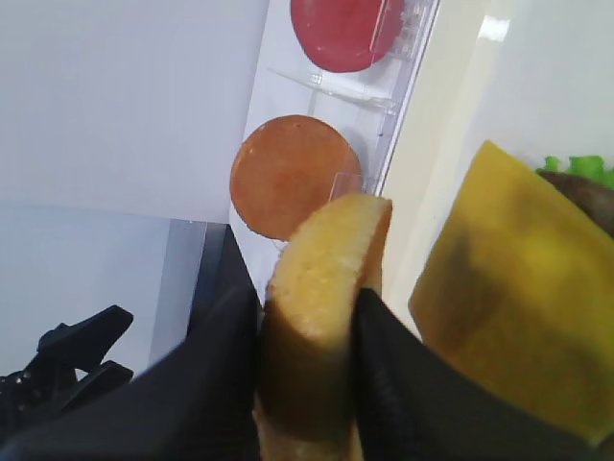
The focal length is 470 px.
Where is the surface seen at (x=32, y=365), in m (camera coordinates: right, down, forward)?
(-0.228, 0.122, 0.387)

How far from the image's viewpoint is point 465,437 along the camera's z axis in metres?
0.057

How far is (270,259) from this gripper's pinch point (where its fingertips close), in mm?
452

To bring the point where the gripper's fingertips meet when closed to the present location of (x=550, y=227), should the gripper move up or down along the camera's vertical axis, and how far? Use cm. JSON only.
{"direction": "up", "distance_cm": 2.2}

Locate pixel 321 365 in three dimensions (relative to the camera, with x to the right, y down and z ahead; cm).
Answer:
(0.3, 3.2, 10.2)

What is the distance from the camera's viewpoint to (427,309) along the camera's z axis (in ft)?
0.638

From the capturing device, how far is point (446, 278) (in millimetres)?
185

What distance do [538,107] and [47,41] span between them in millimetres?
678

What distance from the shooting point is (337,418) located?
0.339 ft

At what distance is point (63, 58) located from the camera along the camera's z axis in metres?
0.673

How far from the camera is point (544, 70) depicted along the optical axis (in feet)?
0.696

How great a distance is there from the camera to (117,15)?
2.210 feet

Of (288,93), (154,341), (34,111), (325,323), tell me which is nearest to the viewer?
(325,323)

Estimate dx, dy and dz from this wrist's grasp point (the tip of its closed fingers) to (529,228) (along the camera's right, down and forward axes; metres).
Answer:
(0.070, -0.021, 0.028)

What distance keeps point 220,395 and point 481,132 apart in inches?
8.29

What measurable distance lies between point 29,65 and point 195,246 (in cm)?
41.2

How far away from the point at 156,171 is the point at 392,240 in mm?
566

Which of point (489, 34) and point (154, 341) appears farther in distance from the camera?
point (154, 341)

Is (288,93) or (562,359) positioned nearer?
(562,359)

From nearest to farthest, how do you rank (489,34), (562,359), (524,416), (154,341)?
1. (524,416)
2. (562,359)
3. (489,34)
4. (154,341)

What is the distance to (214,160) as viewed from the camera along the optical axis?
0.787 meters

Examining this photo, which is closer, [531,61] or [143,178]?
[531,61]

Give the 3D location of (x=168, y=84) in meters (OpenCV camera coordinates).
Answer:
(-0.218, -0.202, 0.725)

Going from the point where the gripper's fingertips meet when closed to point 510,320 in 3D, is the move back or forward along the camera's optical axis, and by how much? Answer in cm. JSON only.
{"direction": "forward", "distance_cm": 3.0}

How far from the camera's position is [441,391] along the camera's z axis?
0.237 feet
